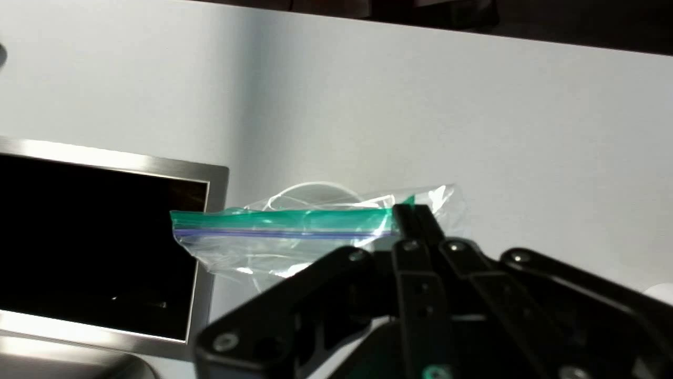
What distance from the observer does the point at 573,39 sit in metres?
1.176

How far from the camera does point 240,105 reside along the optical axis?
36.6cm

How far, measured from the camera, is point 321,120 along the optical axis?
0.361m

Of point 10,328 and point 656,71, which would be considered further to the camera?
point 10,328

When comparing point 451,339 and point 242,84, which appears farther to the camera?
point 242,84

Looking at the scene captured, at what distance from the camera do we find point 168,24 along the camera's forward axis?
14.56 inches

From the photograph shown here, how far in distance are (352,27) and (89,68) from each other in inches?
10.12

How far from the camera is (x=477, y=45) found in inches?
13.81

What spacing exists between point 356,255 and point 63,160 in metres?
0.376

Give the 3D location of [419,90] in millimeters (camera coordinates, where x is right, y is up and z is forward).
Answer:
(74, 93, 355)

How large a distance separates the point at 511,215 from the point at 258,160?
9.38 inches

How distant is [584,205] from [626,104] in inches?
3.81

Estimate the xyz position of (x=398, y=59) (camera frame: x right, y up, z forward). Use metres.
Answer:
(0.055, 0.121, 0.356)

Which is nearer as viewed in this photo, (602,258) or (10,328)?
(602,258)

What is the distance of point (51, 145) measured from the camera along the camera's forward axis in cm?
37.5

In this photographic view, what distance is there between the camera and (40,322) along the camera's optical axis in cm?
37.1

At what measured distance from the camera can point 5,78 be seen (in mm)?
380
